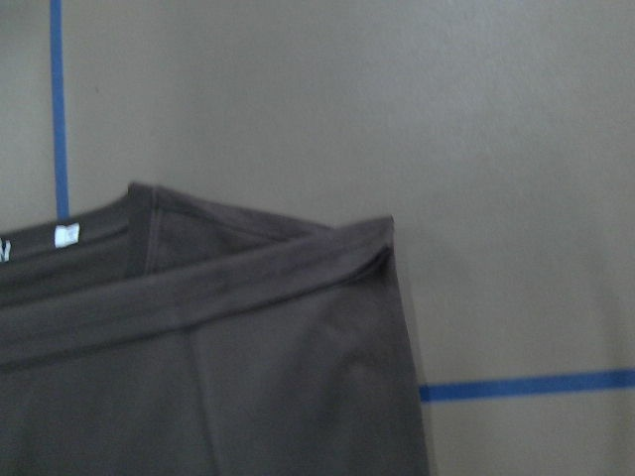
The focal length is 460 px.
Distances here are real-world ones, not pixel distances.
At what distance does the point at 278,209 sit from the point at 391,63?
0.367 feet

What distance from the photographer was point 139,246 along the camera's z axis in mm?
299

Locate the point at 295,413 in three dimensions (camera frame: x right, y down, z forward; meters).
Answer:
(-0.013, 0.101, 0.262)

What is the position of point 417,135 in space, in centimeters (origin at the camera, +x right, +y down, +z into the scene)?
(5.8, -5.9, 26.9)

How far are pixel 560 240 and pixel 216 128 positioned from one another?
0.705 ft

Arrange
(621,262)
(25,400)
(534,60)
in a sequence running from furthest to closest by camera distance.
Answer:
1. (25,400)
2. (534,60)
3. (621,262)

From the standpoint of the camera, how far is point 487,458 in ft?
0.792

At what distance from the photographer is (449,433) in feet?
0.809

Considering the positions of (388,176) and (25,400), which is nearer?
(388,176)

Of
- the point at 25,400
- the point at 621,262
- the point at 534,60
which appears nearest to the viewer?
the point at 621,262

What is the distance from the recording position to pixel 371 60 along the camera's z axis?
28.1 centimetres

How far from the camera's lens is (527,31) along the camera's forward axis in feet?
0.862

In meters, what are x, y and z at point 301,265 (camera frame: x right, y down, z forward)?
(-0.010, 0.017, 0.271)

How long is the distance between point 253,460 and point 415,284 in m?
0.138

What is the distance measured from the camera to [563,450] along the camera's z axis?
23.4 cm

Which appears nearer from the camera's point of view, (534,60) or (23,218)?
(534,60)

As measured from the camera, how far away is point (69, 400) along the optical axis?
29.7 centimetres

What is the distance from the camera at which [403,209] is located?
0.872 feet

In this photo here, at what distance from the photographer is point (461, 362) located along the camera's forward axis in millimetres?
249

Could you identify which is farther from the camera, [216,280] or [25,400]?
[25,400]

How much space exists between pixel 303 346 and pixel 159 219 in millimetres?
125

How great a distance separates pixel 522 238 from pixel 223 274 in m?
0.174

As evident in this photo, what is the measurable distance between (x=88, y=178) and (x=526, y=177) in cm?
27.9
